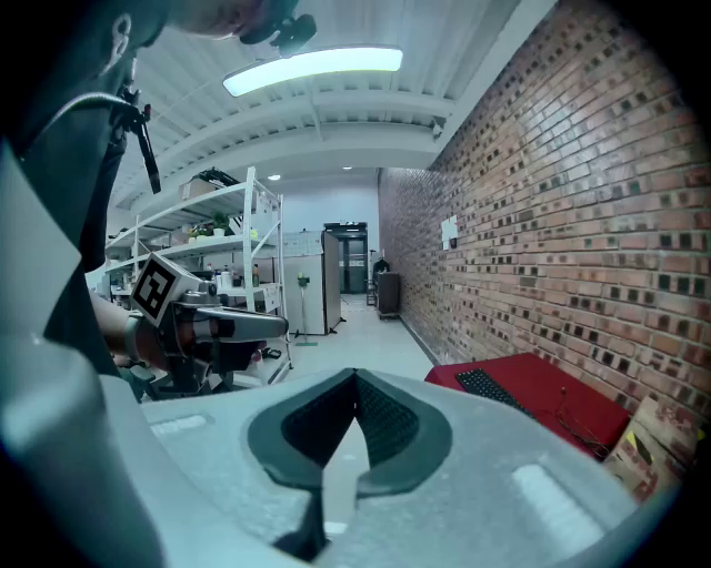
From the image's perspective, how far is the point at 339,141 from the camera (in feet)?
5.157

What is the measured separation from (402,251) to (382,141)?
2141mm

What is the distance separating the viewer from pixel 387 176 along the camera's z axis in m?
4.257

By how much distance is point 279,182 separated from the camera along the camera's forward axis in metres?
4.987

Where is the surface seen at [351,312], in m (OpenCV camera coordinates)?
(-0.141, 0.666, 4.330)

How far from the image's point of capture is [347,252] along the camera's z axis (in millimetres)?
5503

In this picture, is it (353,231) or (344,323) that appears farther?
(353,231)

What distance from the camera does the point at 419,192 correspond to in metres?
2.264

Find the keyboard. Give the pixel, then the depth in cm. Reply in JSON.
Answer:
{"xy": [490, 387], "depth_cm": 43.6}

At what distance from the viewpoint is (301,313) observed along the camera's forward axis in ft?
9.166

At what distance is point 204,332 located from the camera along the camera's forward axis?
153 mm

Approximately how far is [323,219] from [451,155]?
4.454 meters

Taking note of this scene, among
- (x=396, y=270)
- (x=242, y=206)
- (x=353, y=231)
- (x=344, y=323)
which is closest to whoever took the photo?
(x=242, y=206)

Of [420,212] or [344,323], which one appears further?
[344,323]

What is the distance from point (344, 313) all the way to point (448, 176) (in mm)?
3611

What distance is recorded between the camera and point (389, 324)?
341.4 cm

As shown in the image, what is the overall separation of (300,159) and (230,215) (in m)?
1.080

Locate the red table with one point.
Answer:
(561, 408)

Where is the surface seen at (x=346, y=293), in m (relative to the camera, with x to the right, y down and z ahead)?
(-0.374, 0.226, 5.686)
